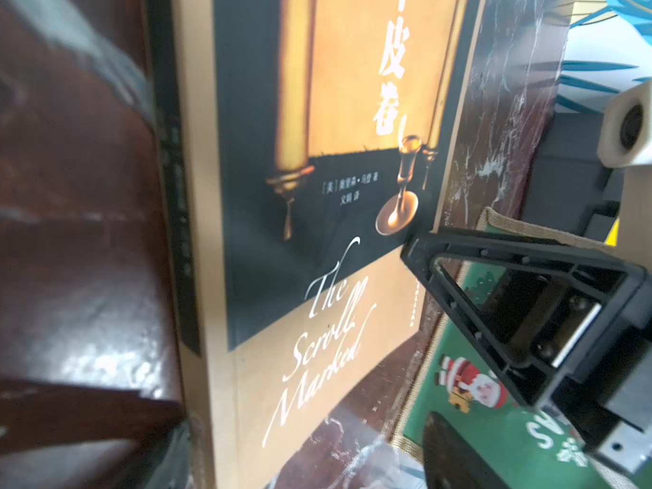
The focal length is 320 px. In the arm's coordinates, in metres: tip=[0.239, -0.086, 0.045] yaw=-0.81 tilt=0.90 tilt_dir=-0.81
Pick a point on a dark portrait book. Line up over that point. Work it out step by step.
Dark portrait book: at (312, 59)
Going straight down, the gripper lands at: (268, 395)
Offset right in the image ≈ 0.020 m
Offset up in the image ≈ 0.091 m
Image right, in the arm's axes = (cos(yaw), sin(yaw)) = (cos(-0.81), sin(-0.81)) = (0.689, -0.724)
Image up, in the arm's axes = (-sin(yaw), cos(yaw)) = (0.724, 0.689)
Move = offset right × image right + offset up × image up = 0.020 × (0.689, -0.724) + 0.091 × (0.724, 0.689) = (0.080, 0.048) m
Target = tip + move = (0.239, -0.086) + (0.080, 0.048) = (0.319, -0.038) m
Length of the move = √(0.080² + 0.048²) = 0.093 m
Lined up already (within 0.02 m)? 0.093 ≥ 0.02, so no
